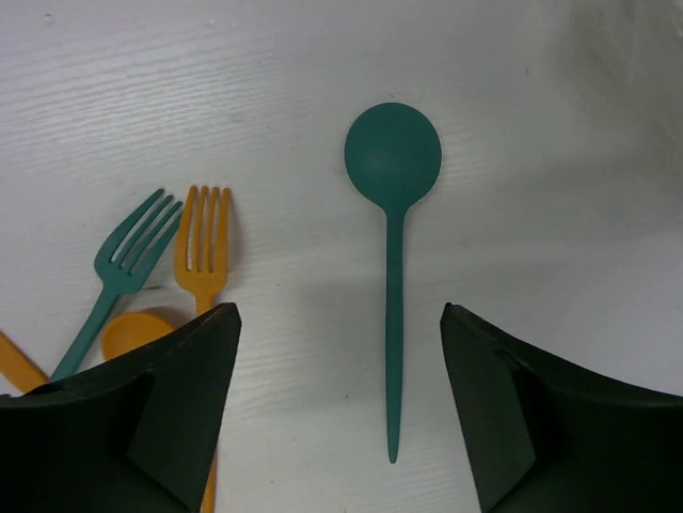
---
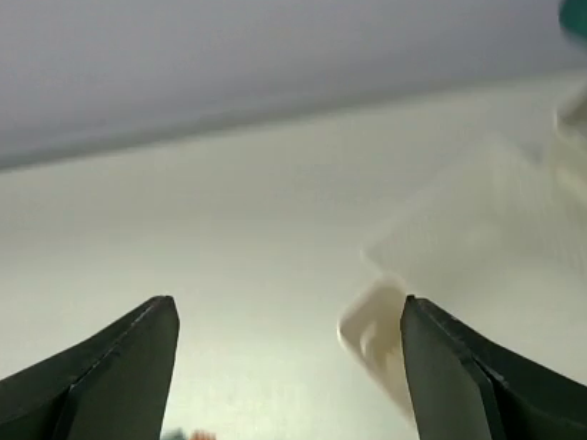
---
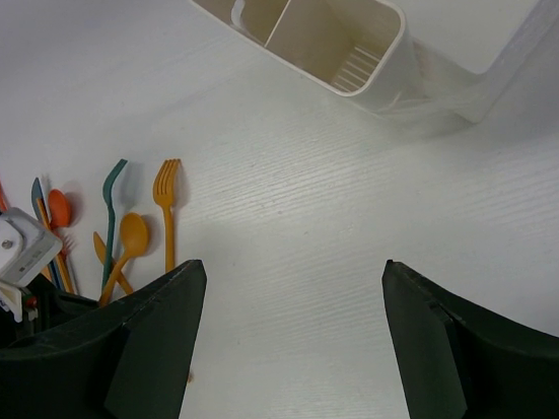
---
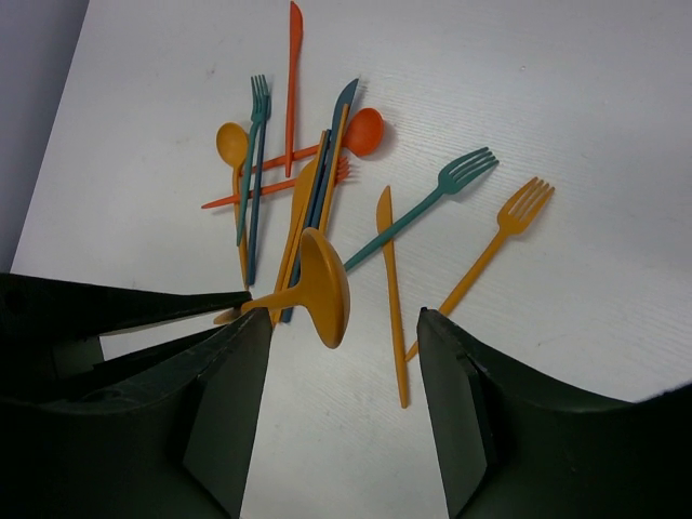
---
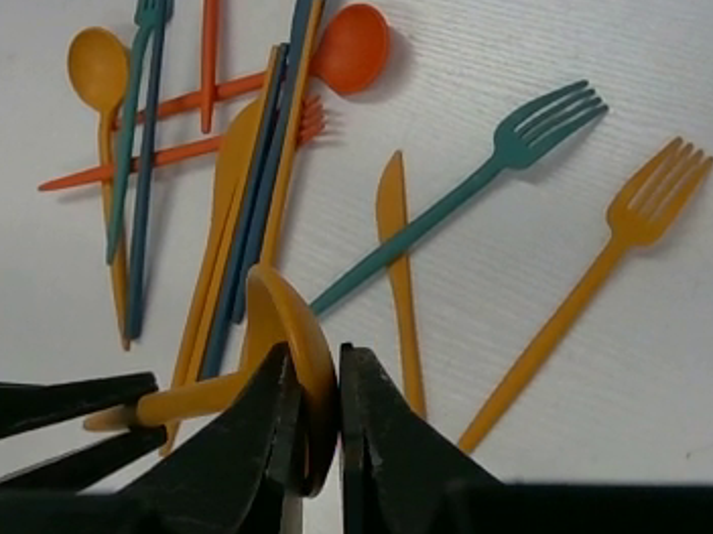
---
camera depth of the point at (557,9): 34.8 cm
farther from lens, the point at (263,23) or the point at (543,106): the point at (263,23)
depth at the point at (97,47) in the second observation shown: 53.1 cm
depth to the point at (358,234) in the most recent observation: 37.7 cm
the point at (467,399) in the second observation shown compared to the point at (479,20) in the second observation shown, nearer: the point at (467,399) in the second observation shown
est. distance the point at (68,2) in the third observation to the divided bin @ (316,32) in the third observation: 38.1 cm
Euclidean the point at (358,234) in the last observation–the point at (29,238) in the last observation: 20.9 cm
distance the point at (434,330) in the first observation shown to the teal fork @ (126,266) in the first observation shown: 14.5 cm
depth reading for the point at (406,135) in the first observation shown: 18.0 cm
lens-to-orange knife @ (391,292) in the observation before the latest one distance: 36.5 cm
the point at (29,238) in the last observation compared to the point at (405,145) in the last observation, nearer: the point at (405,145) in the last observation
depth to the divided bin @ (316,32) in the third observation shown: 23.4 cm
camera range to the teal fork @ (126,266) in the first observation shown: 18.3 cm
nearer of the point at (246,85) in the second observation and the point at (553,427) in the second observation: the point at (553,427) in the second observation
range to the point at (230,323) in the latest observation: 40.1 cm
